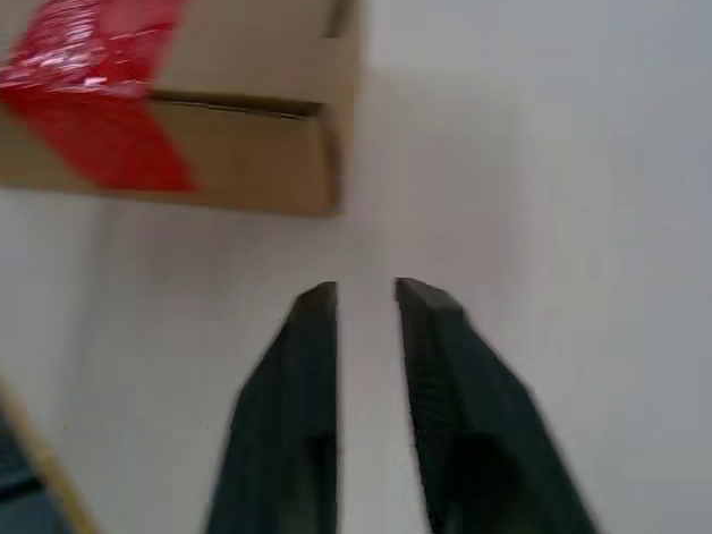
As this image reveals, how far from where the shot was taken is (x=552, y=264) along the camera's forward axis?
16.0 centimetres

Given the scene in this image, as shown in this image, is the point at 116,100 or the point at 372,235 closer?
the point at 116,100

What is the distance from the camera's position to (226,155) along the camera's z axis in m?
0.138

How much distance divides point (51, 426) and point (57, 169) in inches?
3.49

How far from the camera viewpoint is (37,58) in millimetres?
127

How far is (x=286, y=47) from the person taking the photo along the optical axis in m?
0.126

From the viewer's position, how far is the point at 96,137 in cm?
13.8

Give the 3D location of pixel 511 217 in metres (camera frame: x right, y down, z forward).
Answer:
(0.058, -0.019, 0.168)

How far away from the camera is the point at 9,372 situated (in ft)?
0.479

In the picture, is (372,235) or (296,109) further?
(372,235)

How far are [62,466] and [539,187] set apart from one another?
0.189m

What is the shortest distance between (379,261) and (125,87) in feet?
0.308

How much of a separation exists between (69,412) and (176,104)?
10.3cm

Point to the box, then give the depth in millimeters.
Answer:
[219,130], 128 millimeters

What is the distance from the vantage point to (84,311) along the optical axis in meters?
0.155

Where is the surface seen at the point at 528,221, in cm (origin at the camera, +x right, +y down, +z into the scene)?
(6.5, -1.7, 16.7)

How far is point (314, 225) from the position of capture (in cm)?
16.6
